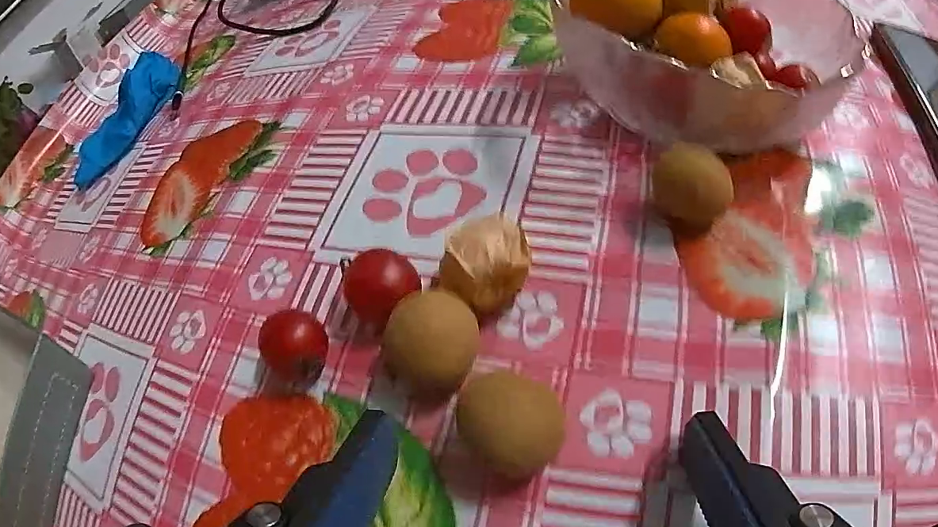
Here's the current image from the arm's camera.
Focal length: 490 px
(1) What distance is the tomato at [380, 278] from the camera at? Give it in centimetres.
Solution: 13.4 centimetres
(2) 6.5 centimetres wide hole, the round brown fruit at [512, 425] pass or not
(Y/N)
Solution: Y
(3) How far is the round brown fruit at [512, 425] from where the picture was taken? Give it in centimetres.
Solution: 10.6 centimetres
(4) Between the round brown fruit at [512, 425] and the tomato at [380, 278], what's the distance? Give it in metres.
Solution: 0.058 metres
